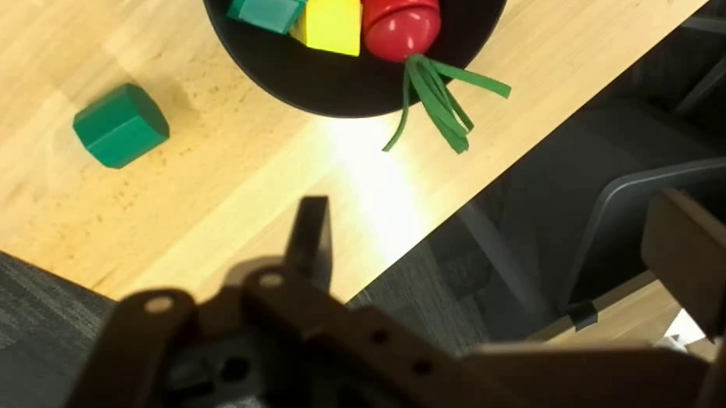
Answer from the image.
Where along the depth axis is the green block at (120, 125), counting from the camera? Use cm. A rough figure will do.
about 35 cm
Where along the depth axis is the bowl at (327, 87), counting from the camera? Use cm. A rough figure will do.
about 35 cm
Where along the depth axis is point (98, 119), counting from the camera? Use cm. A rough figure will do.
about 35 cm
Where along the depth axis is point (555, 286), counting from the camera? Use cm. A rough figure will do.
about 116 cm
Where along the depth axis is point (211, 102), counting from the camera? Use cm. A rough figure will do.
about 39 cm
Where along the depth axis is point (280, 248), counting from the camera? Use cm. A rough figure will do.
about 47 cm
